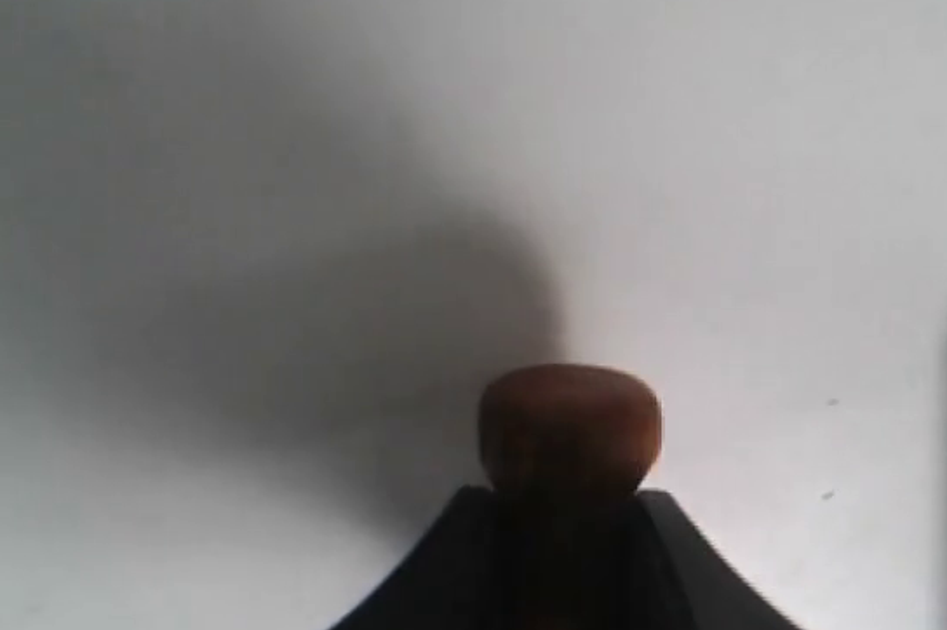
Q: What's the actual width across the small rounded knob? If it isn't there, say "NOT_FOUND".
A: Approximately 1.0 inches
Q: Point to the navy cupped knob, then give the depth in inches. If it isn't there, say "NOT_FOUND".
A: NOT_FOUND
